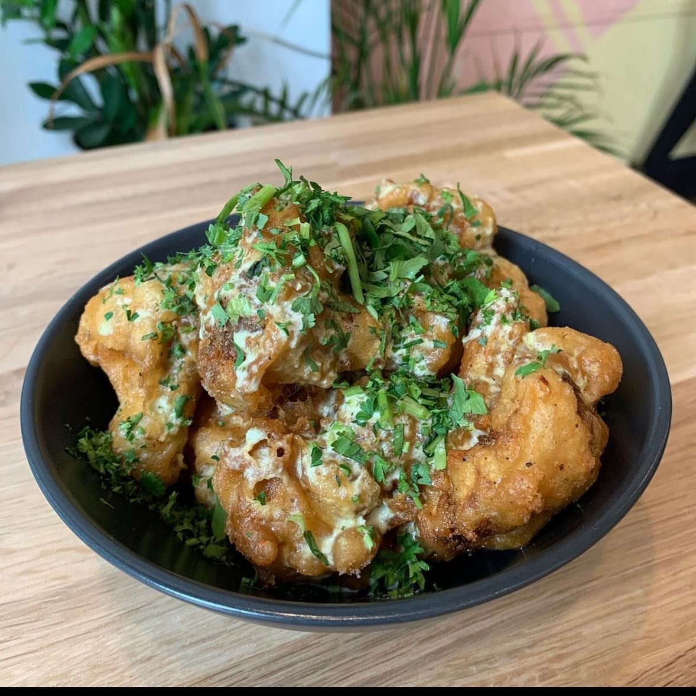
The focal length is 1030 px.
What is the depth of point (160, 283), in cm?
35.9
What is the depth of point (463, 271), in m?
0.37
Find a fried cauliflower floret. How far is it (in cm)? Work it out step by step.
Location: (525, 448)
Endpoints: (446, 558), (601, 341)
Span in pixels = √((601 - 446)² + (558 - 341)²) = 267 px
Real span ≈ 8.2 cm
Depth = focal length · real span / span in pixels = 1030 · 8.2 / 267 = 31.6 cm
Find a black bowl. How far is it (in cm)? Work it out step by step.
Location: (308, 602)
Endpoints: (40, 485), (664, 442)
Span in pixels = √((664 - 40)² + (485 - 442)²) = 625 px
Real span ≈ 19.7 cm
Depth = focal length · real span / span in pixels = 1030 · 19.7 / 625 = 32.5 cm
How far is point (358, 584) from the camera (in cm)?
32.9
